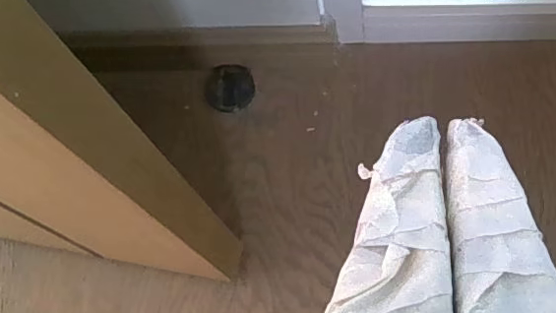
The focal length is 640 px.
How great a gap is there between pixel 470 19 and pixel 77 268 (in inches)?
21.91

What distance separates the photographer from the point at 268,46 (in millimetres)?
808

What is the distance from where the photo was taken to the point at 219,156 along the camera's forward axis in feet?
2.644

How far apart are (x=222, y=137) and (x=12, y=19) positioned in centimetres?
51.7

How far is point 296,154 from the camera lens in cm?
79.2

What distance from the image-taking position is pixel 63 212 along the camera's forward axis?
52.6 centimetres

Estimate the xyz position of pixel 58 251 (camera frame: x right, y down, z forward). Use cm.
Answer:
(-24.9, 11.1, 78.2)

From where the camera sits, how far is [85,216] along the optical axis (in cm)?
52.4

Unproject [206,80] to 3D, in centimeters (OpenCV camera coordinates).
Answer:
(-8.8, -9.7, 84.4)

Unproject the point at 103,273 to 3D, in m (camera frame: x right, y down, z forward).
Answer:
(-0.196, 0.135, 0.768)

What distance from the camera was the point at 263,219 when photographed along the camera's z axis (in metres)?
0.767

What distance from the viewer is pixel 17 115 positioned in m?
0.327

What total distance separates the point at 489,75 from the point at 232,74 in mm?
326

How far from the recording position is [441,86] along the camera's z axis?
31.30 inches

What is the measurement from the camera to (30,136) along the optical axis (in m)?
0.354

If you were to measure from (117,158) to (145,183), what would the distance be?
0.151 ft

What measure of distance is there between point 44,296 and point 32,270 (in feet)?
0.117

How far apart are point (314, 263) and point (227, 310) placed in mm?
110
